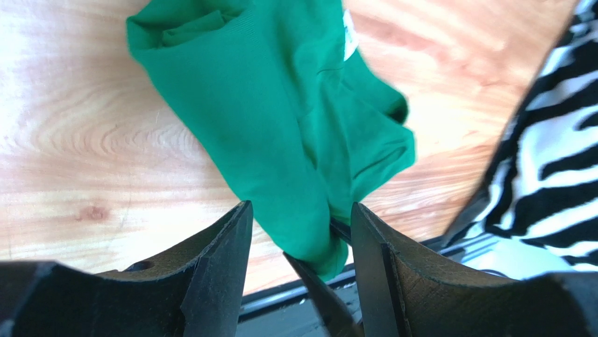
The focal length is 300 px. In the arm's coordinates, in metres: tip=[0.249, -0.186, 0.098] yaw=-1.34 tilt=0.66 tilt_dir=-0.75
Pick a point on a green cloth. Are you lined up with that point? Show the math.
Green cloth: pixel (293, 117)
Spot straight below the gripper: (248, 156)
Gap right in the picture ~ 0.042 m
Gap up in the picture ~ 0.016 m
Picture right, in the arm's axes = (cos(yaw), sin(yaw)) = (cos(-1.34), sin(-1.34)) = (0.229, -0.973)
Picture up, in the arm's axes = (-sin(yaw), cos(yaw)) = (0.973, 0.229)
Move = gap right * picture right + gap up * picture up = 0.042 * (0.229, -0.973) + 0.016 * (0.973, 0.229) = (0.025, -0.037) m
Target = tip + move = (0.249, -0.186) + (0.025, -0.037) = (0.274, -0.223) m
Length of the move = sqrt(0.025**2 + (-0.037)**2) = 0.045 m
Lined up (within 0.02 m)? 0.045 >= 0.02, so no
